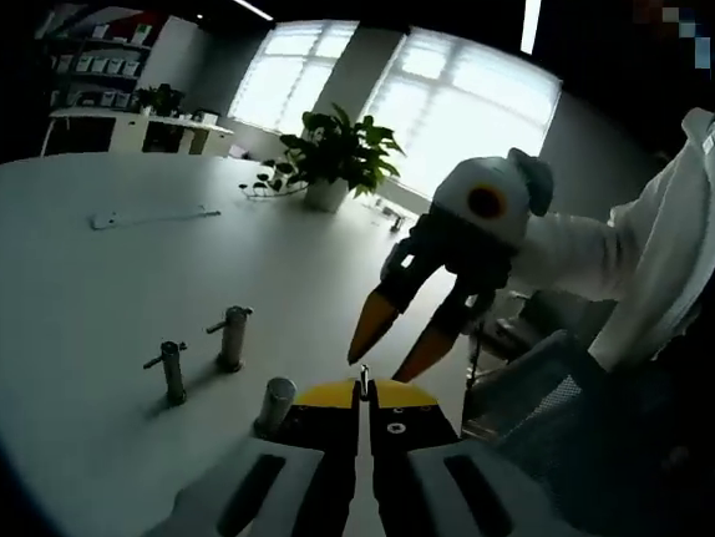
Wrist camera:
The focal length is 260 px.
Input: Which is the more faraway one, the spot at pixel (415, 101) or the bare pin at (274, 404)?
Output: The spot at pixel (415, 101).
Input: Please give distance of the spot at pixel (531, 143) from the bare pin at (274, 404).
Output: It comes to 2.66 m.
Input: Say which is more distant from the camera: the spot at pixel (407, 105) or the spot at pixel (564, 178).
Output: That's the spot at pixel (407, 105).
Input: distance from camera to the spot at pixel (237, 70)?
Output: 3.09 m, roughly.
Input: The spot at pixel (531, 143) or the spot at pixel (348, 69): which one is farther away from the camera?
Output: The spot at pixel (348, 69) lies farther out.
